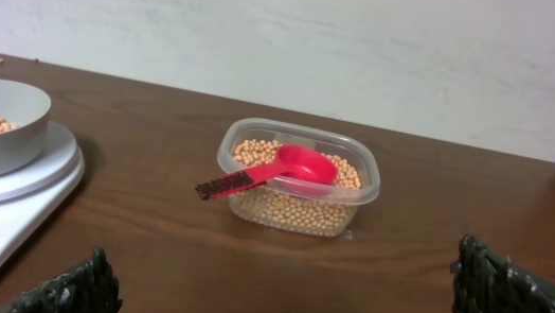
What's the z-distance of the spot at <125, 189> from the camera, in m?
0.359
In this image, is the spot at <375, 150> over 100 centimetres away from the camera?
no
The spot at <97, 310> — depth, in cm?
8.8
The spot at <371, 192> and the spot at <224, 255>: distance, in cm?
14.4
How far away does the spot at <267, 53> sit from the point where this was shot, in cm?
56.6
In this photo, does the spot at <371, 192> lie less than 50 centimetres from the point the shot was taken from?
yes
